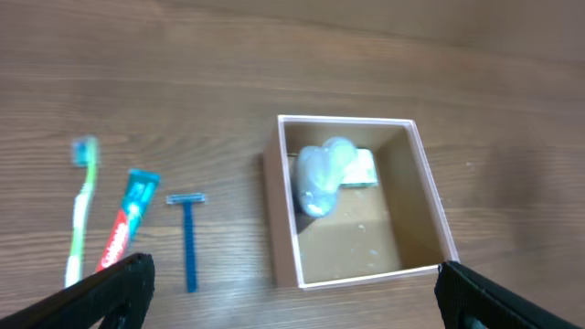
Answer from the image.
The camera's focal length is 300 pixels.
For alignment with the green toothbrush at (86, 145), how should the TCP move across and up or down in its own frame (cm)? 25.6 centimetres left, 6.7 centimetres down
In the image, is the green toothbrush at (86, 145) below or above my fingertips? above
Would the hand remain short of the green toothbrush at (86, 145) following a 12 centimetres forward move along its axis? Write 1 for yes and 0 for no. 1
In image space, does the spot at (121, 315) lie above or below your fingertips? below
